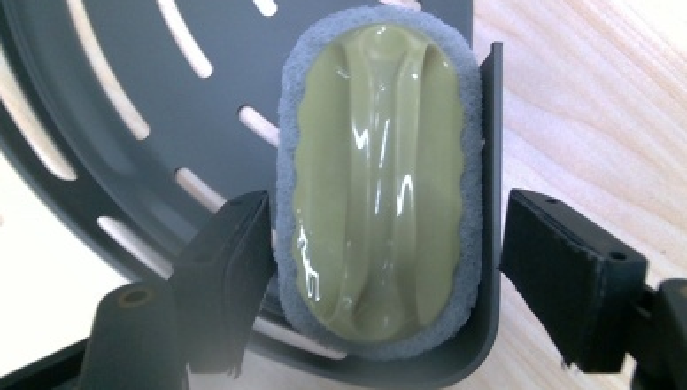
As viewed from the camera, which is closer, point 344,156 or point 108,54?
point 344,156

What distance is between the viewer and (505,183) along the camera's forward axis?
170 mm

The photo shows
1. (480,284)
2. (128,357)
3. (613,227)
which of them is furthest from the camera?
(613,227)

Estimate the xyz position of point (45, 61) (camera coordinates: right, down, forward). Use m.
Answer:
(-0.138, -0.062, 0.180)

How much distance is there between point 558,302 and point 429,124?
7.0cm

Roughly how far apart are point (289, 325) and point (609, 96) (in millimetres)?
171

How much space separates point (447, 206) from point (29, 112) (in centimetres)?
19.2

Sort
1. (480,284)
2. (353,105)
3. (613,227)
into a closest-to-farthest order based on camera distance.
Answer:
(353,105) < (480,284) < (613,227)

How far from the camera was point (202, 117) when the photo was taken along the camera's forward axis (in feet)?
0.580

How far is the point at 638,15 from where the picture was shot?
0.167 meters

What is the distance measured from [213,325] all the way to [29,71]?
180 mm

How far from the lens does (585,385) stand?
16.8 centimetres

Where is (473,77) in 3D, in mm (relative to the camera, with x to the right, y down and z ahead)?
(46, -41, 133)

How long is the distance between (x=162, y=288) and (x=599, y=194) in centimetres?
17.8

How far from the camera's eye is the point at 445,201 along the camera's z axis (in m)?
0.131

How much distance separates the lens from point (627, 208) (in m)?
0.167

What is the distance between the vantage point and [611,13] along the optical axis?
16.7 cm

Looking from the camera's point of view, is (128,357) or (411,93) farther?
(411,93)

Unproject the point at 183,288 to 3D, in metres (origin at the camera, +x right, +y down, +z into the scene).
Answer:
(-0.029, 0.017, 0.070)

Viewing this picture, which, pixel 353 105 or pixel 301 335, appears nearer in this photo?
pixel 353 105

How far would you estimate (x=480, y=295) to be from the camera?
14.3 centimetres

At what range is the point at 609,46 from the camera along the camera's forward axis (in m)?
0.167

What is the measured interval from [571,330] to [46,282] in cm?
21.2
